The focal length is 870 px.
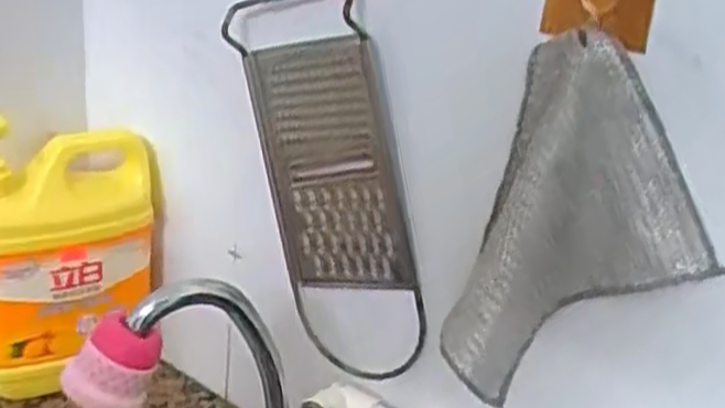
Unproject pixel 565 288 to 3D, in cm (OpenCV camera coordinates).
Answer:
(12.0, 5.0, 52.2)

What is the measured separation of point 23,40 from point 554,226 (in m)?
0.358

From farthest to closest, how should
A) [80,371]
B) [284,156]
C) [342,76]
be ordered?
[284,156] > [342,76] > [80,371]

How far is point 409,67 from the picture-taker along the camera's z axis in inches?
23.08

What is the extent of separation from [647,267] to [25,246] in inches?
17.35

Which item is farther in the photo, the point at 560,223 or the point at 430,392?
the point at 430,392

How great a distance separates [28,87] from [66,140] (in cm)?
5.0

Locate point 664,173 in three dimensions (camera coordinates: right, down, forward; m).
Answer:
(0.163, -0.016, 0.477)

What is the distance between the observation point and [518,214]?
19.43 inches

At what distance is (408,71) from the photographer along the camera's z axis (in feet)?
1.929

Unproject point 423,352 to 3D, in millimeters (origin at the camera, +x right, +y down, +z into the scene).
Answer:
(43, 105, 620)

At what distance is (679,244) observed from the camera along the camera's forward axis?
48.4 cm

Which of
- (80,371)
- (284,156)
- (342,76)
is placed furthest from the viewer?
(284,156)

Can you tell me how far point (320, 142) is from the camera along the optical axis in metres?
0.601

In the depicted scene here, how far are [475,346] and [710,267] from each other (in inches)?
5.26

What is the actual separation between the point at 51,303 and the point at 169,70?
9.43 inches

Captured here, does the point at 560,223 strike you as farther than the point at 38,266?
No

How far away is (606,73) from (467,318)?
0.523 feet

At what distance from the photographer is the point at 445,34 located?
58.2 cm

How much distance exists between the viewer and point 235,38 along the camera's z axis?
59.0 centimetres

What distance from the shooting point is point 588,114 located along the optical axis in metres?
0.485

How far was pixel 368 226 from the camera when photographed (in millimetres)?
609

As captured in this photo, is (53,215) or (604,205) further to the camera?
(53,215)
